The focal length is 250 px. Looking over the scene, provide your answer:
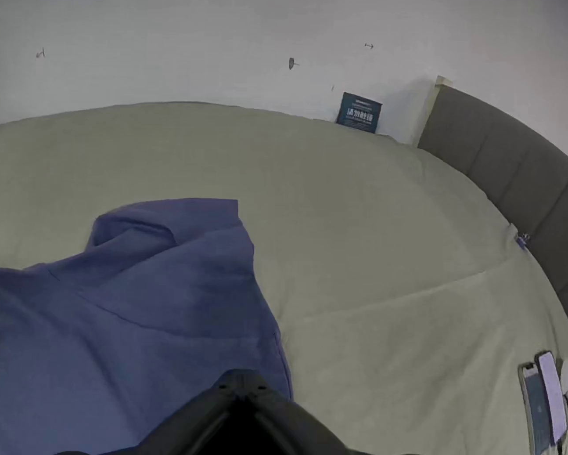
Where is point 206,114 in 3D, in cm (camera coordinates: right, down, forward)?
(-20.6, -32.5, 64.3)

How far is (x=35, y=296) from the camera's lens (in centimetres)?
13.1

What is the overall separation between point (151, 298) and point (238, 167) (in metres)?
0.277

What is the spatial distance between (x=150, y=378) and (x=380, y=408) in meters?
0.179

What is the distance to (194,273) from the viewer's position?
17.6 cm

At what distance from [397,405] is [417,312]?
0.363 feet

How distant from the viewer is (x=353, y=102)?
2.977ft

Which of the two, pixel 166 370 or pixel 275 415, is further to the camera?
pixel 166 370

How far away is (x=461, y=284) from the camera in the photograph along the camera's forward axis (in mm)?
298

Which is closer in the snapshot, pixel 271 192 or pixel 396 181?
pixel 271 192

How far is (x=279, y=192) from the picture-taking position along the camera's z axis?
1.164 ft

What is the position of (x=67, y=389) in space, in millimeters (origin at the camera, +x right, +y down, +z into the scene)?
(-146, 108, 99)

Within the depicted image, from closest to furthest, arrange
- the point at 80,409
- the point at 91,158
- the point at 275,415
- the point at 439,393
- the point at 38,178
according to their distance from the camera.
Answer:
1. the point at 275,415
2. the point at 80,409
3. the point at 439,393
4. the point at 38,178
5. the point at 91,158

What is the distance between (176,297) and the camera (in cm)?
16.3

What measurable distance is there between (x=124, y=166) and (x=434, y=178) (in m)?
0.716

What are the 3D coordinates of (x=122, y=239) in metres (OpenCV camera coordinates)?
(-0.135, 0.006, 0.180)

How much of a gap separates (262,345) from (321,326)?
0.064 m

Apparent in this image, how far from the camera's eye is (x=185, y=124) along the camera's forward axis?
1.767 feet

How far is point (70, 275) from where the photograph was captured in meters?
0.153

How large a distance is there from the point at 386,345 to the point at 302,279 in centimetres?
10.5

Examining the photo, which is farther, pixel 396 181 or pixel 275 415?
pixel 396 181

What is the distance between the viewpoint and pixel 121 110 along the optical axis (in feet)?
2.036

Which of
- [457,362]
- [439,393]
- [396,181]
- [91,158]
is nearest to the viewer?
[439,393]
